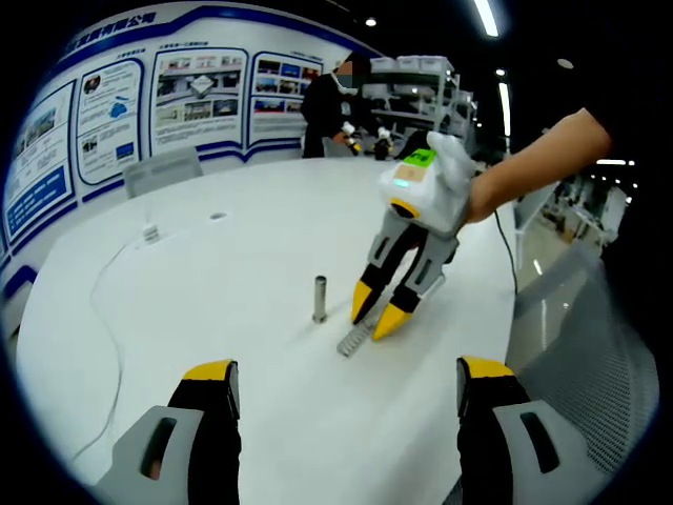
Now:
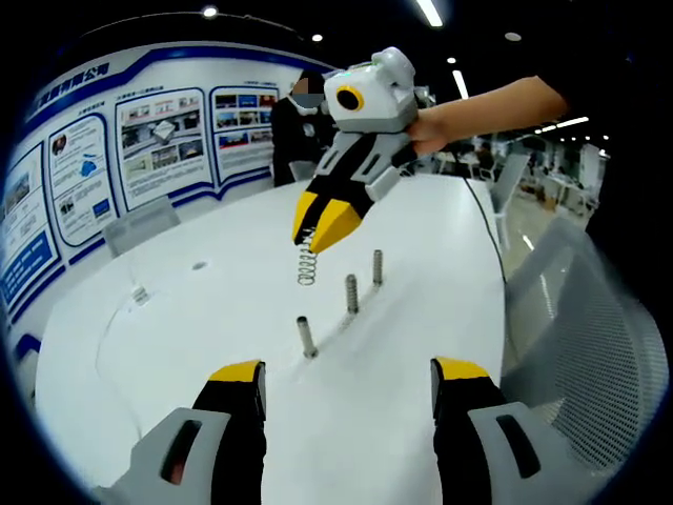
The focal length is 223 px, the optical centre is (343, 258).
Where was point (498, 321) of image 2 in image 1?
[504, 328]
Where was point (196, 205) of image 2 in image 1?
[220, 162]
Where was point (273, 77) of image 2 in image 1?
[321, 52]
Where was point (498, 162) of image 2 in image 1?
hidden
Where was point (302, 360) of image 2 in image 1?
[310, 323]
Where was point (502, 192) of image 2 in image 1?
[525, 211]
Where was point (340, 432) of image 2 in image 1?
[336, 405]
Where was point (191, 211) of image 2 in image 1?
[216, 166]
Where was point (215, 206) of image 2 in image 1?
[241, 165]
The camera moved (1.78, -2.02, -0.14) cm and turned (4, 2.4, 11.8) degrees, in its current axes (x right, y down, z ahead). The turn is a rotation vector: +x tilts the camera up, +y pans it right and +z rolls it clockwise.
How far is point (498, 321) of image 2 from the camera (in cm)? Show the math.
Match in image 1: (504, 328)
Lens distortion: too large to triangulate
Estimated depth ~ 25.5 cm
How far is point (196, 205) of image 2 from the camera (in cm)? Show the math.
Match in image 1: (220, 162)
Lens distortion: too large to triangulate
Estimated depth ~ 183.6 cm
